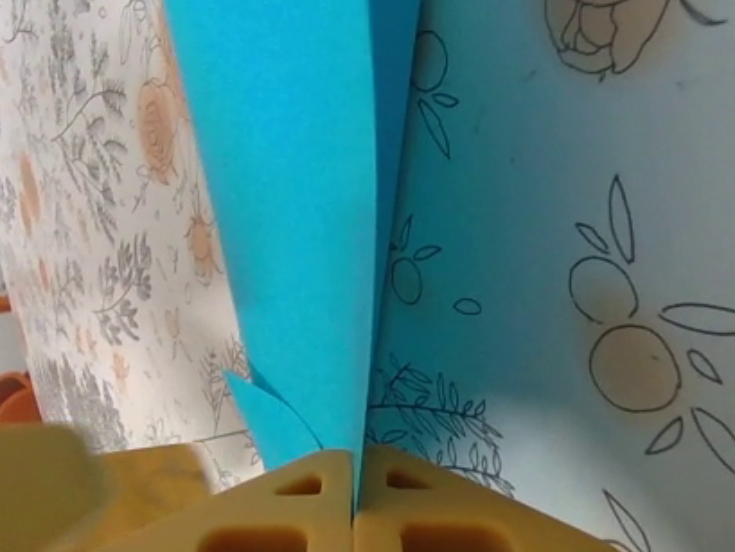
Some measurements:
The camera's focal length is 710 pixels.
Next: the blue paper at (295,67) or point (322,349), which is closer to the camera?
blue paper at (295,67)
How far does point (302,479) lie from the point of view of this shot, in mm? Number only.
84
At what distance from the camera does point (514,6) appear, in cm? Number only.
8.7
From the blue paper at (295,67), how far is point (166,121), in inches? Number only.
3.2
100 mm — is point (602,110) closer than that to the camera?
Yes
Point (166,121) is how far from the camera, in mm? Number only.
193
